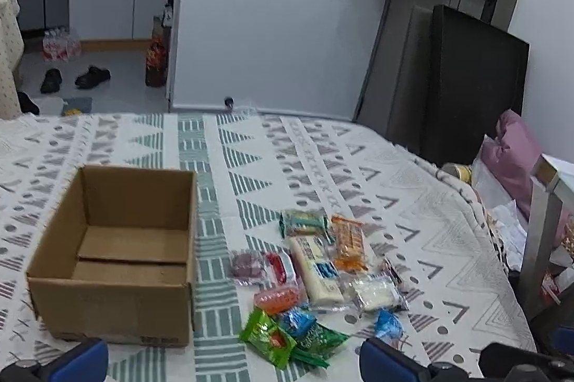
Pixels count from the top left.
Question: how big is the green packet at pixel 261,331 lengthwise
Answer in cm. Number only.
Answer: 5.8

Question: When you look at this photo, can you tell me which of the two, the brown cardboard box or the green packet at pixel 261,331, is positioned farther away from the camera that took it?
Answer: brown cardboard box

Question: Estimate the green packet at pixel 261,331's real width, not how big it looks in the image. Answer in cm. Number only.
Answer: 3.3

